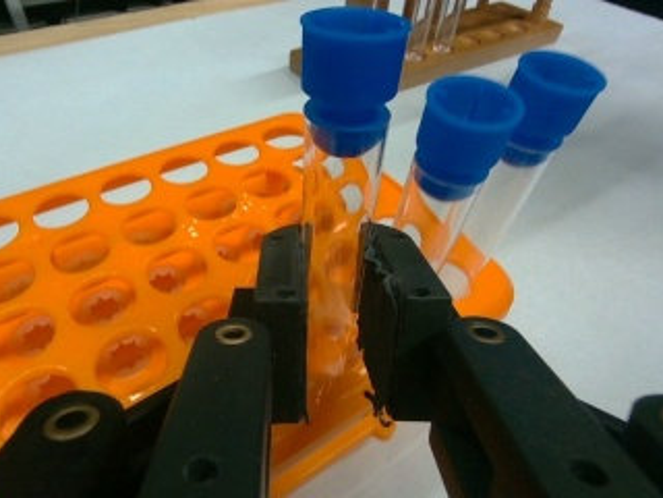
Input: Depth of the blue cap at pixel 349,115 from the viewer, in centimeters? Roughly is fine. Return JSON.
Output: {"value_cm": 6}
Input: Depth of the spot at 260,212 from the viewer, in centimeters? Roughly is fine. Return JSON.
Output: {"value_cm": 15}
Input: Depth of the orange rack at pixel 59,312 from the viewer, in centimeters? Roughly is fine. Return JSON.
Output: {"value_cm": 12}
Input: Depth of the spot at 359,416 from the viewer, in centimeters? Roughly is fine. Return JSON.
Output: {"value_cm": 9}
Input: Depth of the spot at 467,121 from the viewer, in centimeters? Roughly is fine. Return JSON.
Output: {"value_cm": 8}
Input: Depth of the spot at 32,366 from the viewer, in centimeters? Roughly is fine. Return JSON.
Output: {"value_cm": 10}
